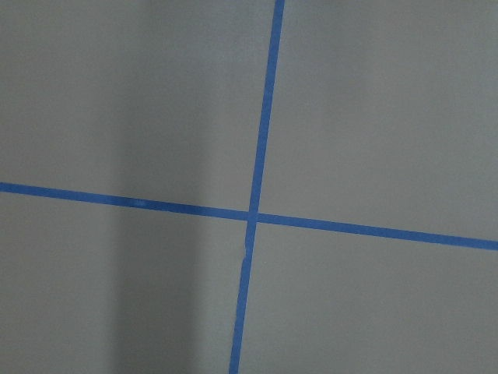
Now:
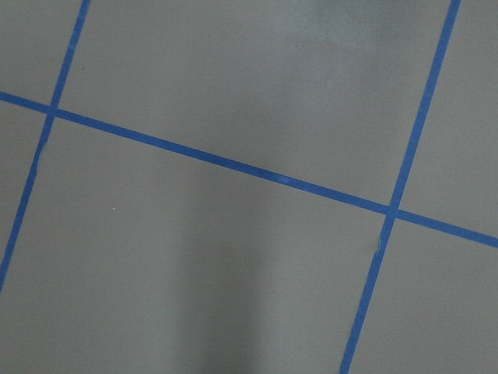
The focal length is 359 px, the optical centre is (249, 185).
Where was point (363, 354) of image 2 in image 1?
[249, 359]
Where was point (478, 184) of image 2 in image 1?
[330, 175]
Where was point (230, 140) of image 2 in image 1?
[78, 172]
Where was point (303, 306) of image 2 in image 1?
[183, 325]
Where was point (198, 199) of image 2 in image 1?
[56, 238]
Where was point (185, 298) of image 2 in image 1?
[63, 339]
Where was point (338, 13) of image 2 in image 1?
[166, 23]
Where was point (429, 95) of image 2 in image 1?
[269, 95]
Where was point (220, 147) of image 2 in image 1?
[69, 181]
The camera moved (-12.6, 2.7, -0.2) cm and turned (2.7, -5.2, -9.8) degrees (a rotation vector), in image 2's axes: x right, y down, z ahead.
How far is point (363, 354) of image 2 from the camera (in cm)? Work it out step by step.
Match in image 1: (249, 359)
Lens distortion: small
Corrected for the turn = (249, 359) rotated by (-2.7, 5.2, 9.8) degrees = (250, 381)
Disparity in x = 250 - 363 = -113 px
Pixels from centre = 250 - 249 = 1 px
Depth = (focal length · move right - pixels from centre · move ahead) / disparity = (359 · (-12.6) - 1 · (-0.2)) / (-113) = (-4523.4 - (-0.2)) / (-113) = -4523.2 / (-113) = 40.0 cm
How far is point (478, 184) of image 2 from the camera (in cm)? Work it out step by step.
Match in image 1: (330, 175)
Lens distortion: small
Corrected for the turn = (330, 175) rotated by (-2.7, 5.2, 9.8) degrees = (364, 209)
Disparity in x = 364 - 478 = -114 px
Pixels from centre = 364 - 249 = 115 px
Depth = (focal length · move right - pixels from centre · move ahead) / disparity = (359 · (-12.6) - 115 · (-0.2)) / (-114) = (-4523.4 - (-23)) / (-114) = -4500.4 / (-114) = 39.5 cm
